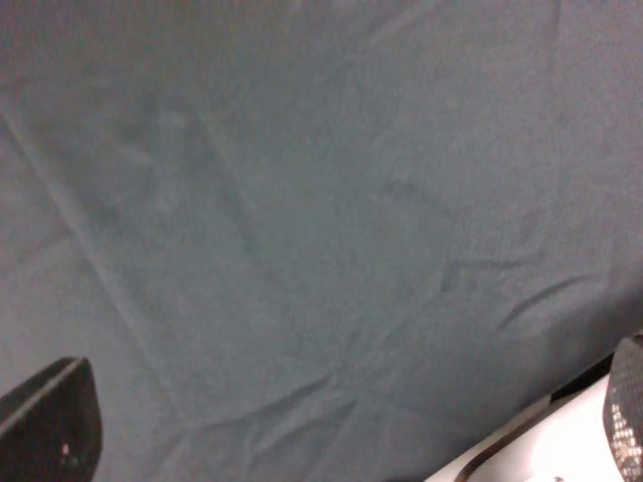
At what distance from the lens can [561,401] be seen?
34.5 cm

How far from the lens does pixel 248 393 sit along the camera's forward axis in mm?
349

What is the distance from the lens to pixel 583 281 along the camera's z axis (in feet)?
1.18

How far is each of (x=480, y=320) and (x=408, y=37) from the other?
0.18m

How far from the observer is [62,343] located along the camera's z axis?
1.172 ft

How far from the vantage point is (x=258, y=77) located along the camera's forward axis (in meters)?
0.39

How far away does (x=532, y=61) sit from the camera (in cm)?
38.9

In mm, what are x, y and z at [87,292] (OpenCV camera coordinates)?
(-142, 29, 364)

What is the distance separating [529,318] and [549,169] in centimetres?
9.3

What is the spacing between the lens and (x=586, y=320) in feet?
1.16

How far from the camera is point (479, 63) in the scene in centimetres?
38.9

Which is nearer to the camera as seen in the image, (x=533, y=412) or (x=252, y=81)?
(x=533, y=412)

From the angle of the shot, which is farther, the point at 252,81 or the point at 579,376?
the point at 252,81

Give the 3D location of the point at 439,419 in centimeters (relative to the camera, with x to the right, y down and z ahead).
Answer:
(6.3, 9.8, 34.4)

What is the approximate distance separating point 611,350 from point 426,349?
0.10 meters

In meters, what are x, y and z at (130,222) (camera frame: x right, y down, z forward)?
(-0.120, -0.013, 0.372)

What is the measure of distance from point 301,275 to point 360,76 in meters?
0.13

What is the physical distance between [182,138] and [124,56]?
0.07 meters

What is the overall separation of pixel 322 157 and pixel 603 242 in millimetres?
176

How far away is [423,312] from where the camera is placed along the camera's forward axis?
1.171ft
